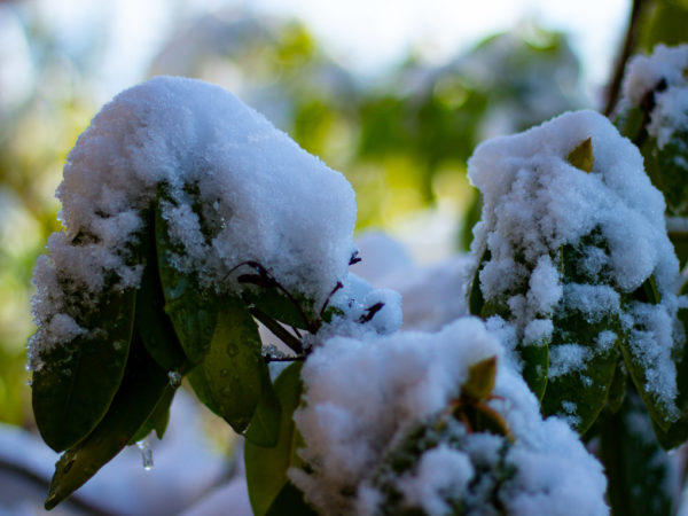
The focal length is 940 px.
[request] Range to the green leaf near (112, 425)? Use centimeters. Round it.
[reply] 37 cm
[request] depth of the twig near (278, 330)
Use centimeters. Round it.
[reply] 38 cm
